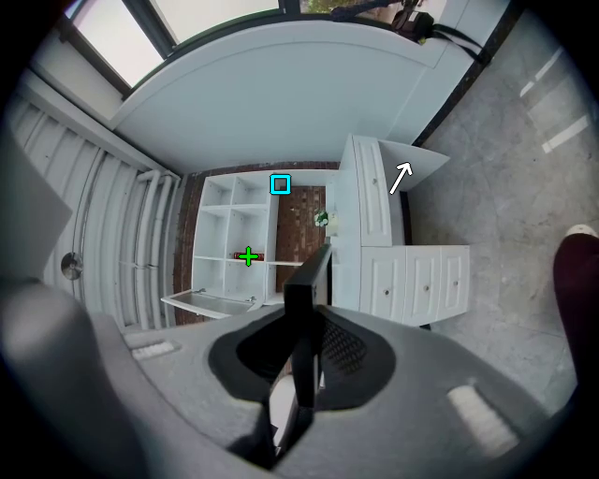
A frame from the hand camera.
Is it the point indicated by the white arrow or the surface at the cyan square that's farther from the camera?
the surface at the cyan square
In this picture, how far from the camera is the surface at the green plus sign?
109.6cm
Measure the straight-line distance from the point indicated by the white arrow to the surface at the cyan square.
109.7cm
